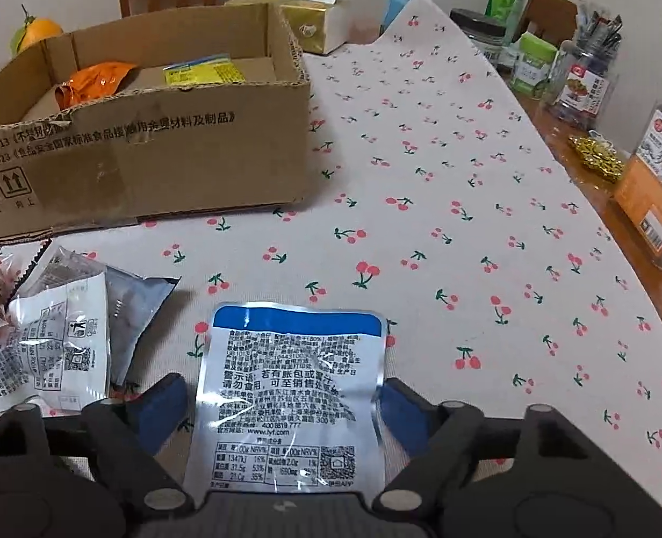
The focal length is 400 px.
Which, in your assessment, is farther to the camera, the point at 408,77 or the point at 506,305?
the point at 408,77

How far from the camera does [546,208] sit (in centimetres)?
26.8

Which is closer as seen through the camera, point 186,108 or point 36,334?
point 36,334

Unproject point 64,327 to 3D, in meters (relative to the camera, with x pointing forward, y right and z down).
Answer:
(0.139, -0.110, 0.023)

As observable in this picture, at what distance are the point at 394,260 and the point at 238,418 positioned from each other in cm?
11.5

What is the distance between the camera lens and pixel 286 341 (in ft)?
0.564

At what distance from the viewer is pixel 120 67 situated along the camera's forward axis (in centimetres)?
30.9

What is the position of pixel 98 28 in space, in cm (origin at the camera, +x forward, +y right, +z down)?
(30.1, -22.4, -25.0)

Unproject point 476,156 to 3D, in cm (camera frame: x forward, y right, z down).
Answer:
(30.1, 11.9, -9.1)

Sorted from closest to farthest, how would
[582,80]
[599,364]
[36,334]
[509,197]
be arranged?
[36,334] < [599,364] < [509,197] < [582,80]

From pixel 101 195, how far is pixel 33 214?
0.159 ft

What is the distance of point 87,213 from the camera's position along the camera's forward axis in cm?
19.3

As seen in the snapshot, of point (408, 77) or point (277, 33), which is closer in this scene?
point (277, 33)

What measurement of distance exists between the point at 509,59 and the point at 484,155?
0.254 m

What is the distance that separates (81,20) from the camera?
2.976 feet

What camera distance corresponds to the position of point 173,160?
0.607ft

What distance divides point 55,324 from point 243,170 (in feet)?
0.390

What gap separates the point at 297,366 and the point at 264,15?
1.141 ft

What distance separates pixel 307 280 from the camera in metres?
0.198

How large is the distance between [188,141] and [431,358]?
0.153 metres

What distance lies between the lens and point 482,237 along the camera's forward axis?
23.6 cm

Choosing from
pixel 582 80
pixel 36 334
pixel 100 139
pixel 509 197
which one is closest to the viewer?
pixel 36 334

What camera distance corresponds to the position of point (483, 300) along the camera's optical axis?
0.663ft
